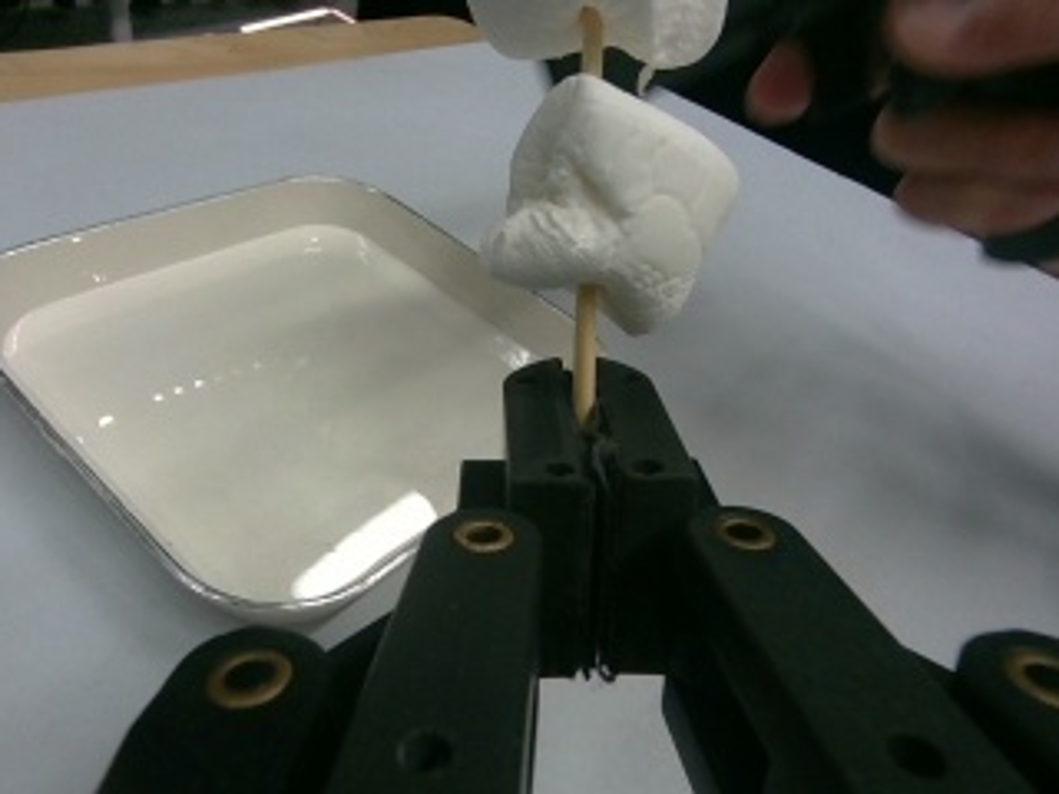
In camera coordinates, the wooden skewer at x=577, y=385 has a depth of 10.1 cm.
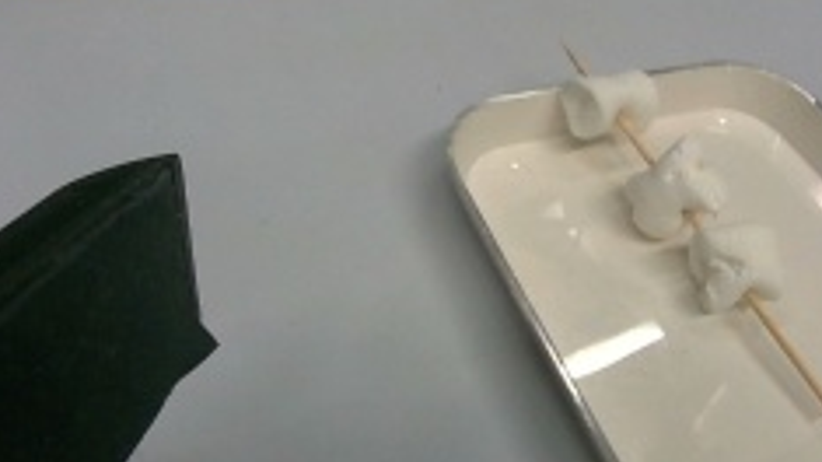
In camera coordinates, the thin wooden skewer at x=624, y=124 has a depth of 27.2 cm.
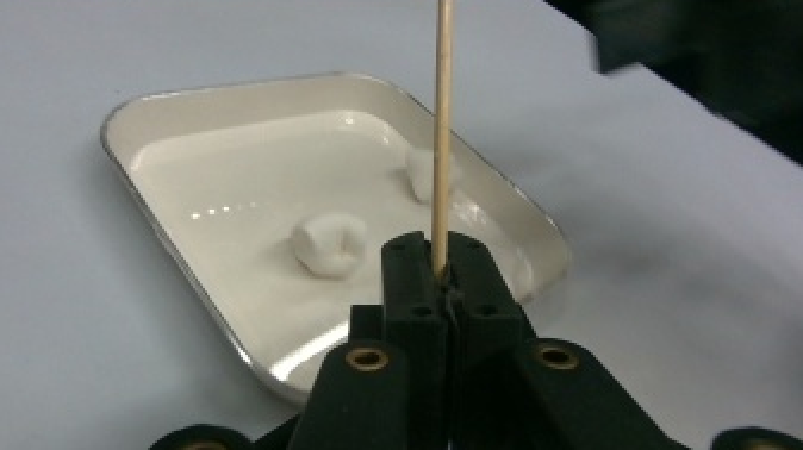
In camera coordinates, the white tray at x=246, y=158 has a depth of 22.5 cm.
